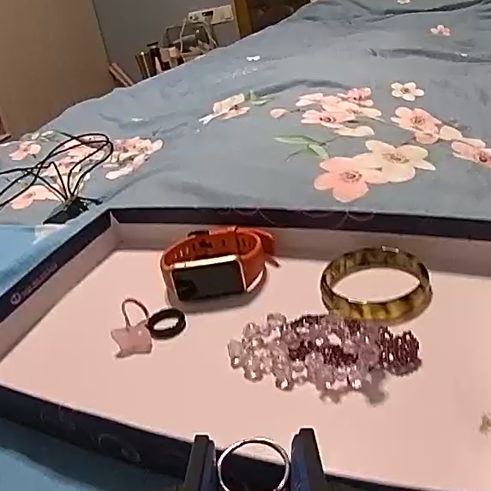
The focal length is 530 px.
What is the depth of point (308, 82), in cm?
87.4
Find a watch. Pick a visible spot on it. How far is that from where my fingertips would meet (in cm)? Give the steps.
Where the fingertips would meet: pixel (254, 467), depth ≈ 12.9 cm
Watch: pixel (225, 260), depth ≈ 30.1 cm
Ahead = object depth - fingertip depth = 30.1 - 12.9 = 17.2 cm
Right of the fingertips ≈ -1.5 cm
Down from the fingertips ≈ -7.2 cm
Total distance = sqrt(ahead^2 + right^2 + down^2) = sqrt(17.2^2 + (-1.5)^2 + (-7.2)^2) = 18.7 cm
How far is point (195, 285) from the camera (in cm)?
31.0
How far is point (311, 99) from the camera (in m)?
0.779
